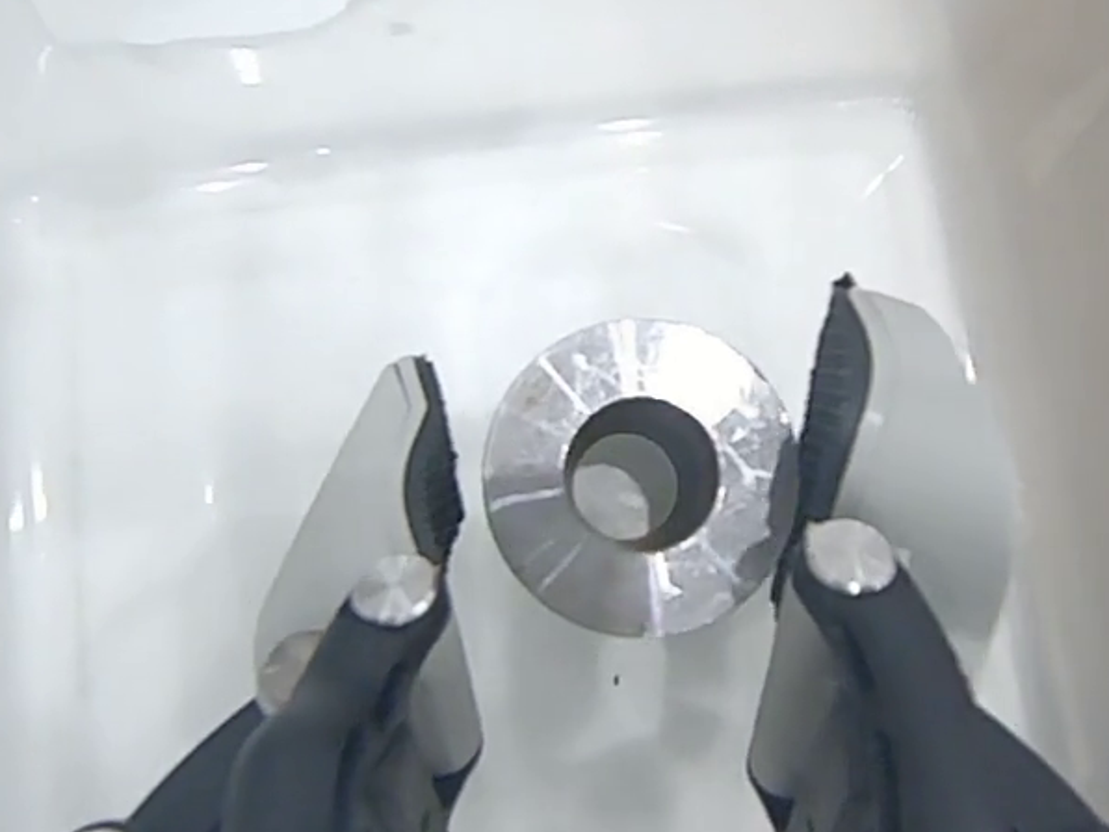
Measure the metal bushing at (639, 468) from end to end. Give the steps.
Physical size ≈ 3.6 cm
Edges: (639, 320), (639, 636)
Apparent size = 636 − 320 = 316 px
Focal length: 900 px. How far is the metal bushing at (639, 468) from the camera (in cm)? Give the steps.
Distance from the camera = focal length × physical size / apparent size = 900 × 3.6 / 316 = 10.3 cm
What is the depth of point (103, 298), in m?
0.155
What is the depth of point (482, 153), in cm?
16.2
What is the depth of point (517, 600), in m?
0.149
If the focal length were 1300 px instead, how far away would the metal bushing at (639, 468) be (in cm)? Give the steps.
Distance from the camera = focal length × physical size / apparent size = 1300 × 3.6 / 316 = 14.8 cm
